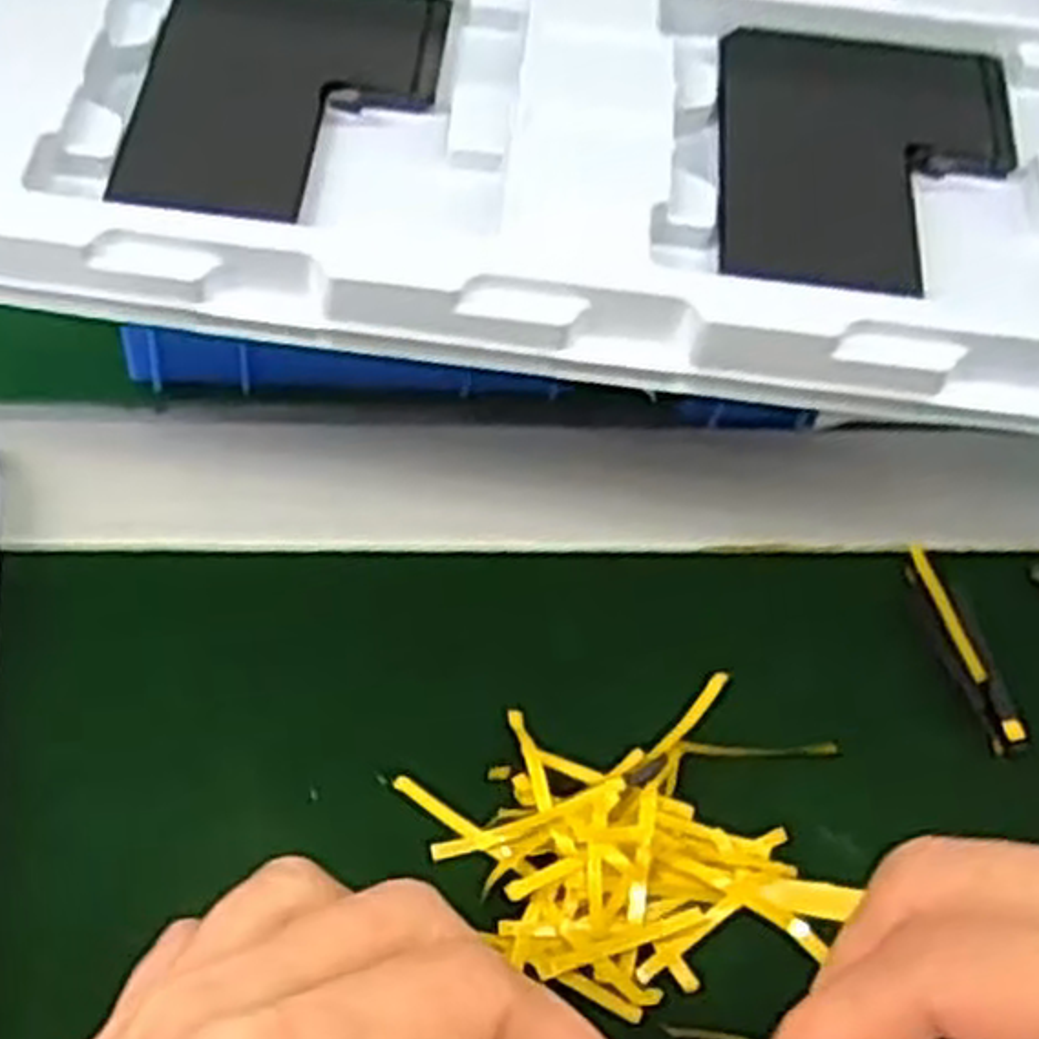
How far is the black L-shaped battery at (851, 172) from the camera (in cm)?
29.9
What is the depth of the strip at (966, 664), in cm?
31.1
